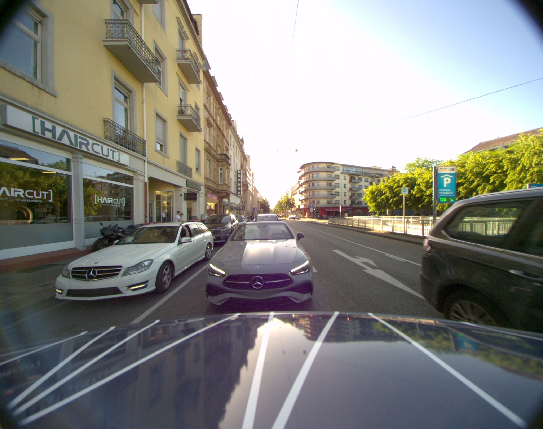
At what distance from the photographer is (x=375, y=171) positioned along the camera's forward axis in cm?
7083

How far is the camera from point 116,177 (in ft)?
33.1

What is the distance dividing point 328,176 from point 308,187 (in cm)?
760

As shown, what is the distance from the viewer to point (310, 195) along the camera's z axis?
61.0 m

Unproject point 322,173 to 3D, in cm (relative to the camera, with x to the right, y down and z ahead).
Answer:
(1589, -1379, 6091)

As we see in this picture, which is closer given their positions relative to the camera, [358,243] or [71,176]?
[71,176]

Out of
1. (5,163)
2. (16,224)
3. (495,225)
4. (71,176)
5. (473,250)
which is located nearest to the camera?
(495,225)

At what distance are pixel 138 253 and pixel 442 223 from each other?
217 inches

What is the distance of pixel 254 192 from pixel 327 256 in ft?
234

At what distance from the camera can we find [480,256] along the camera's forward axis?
1980mm

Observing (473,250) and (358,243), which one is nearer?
(473,250)

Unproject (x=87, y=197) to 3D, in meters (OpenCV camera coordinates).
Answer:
(-31.43, -3.16, 32.30)

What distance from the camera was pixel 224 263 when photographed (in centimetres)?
320

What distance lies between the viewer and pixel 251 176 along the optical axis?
68.1 metres

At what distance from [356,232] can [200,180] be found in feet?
49.9

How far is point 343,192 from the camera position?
6464 cm

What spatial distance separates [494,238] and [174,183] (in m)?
14.8

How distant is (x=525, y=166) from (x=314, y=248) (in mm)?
17516

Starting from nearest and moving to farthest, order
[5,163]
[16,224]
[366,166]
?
[5,163] → [16,224] → [366,166]

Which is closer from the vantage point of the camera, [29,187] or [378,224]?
[29,187]

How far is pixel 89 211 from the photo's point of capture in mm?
32842

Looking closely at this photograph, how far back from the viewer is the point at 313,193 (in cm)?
6225

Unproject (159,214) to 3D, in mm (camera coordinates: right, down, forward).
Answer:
(-9280, -190, 15625)
